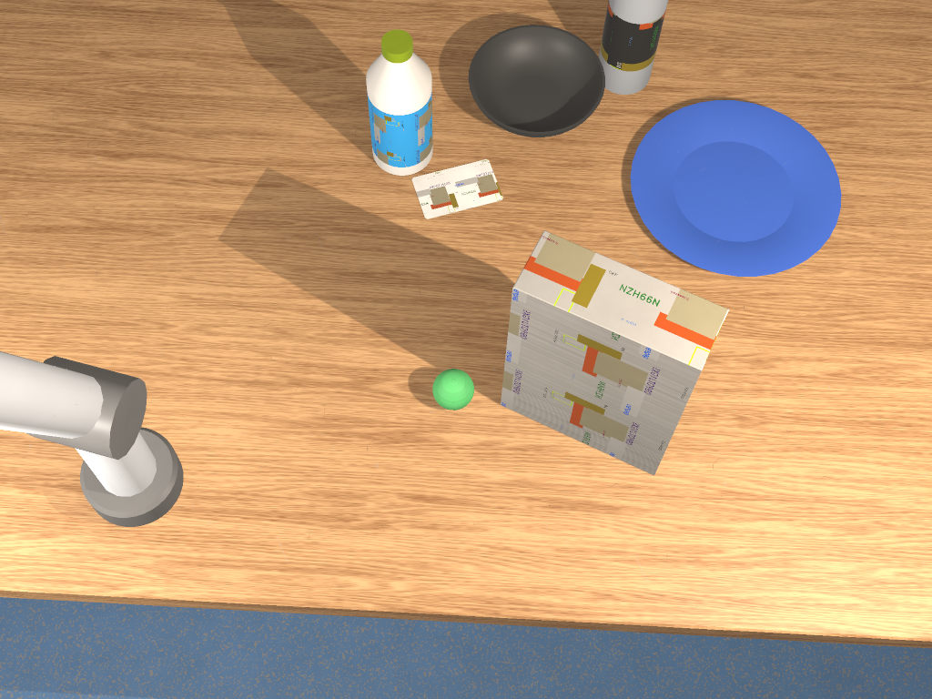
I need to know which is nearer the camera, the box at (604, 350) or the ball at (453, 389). box
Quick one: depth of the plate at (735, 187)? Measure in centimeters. 128.6
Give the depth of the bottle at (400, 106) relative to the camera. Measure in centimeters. 118.5
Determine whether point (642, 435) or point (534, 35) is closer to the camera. point (642, 435)
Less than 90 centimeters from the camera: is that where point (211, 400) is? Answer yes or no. No.
